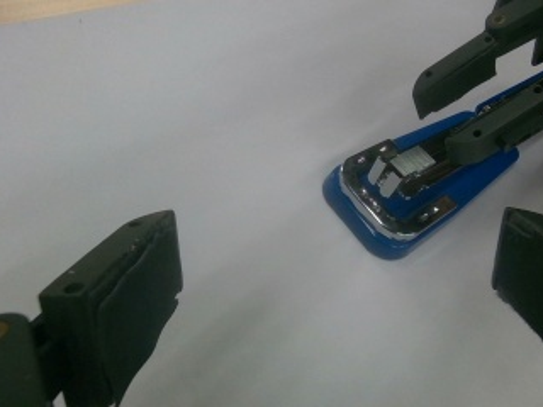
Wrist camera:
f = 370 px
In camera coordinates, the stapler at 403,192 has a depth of 16.8 cm.
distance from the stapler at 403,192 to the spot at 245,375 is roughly 10.4 cm
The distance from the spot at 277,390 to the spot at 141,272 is 9.0 cm.
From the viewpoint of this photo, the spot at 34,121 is 19.6 cm away.
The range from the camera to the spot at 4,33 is 22.8 cm.
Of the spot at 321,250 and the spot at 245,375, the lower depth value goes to the spot at 245,375.
